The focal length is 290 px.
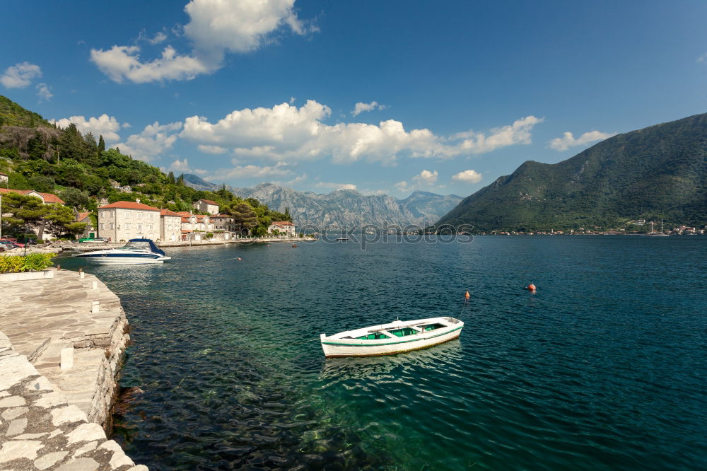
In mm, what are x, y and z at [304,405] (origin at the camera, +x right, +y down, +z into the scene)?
(-2227, 7706, 13258)

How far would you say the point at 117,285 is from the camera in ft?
124

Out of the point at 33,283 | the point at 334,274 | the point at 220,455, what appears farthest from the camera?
the point at 334,274

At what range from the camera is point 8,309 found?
1827 centimetres

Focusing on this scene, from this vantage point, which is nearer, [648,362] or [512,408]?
[512,408]

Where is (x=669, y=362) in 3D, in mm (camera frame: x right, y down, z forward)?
(19642, 7896, 18203)

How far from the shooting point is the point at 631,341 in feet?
70.0

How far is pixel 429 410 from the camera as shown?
13227mm

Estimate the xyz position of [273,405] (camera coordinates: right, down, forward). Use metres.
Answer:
(-3.59, 7.61, 13.09)

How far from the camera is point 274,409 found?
12.8 meters

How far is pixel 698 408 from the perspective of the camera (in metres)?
13.6

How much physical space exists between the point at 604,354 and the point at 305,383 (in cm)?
1930

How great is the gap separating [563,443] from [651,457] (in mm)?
2826

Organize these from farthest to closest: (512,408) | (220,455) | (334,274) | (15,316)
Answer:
(334,274) > (15,316) > (512,408) > (220,455)

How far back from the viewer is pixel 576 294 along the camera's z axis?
36.4m

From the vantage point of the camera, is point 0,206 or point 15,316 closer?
point 15,316

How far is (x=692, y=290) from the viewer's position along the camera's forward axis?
126 ft

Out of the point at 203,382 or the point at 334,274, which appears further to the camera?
the point at 334,274

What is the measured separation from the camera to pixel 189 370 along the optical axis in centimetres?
1575

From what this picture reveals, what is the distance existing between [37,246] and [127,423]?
7953 centimetres

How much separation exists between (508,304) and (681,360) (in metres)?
14.2

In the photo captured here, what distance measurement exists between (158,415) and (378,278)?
3858cm

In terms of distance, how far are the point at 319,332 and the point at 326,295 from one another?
1245 centimetres
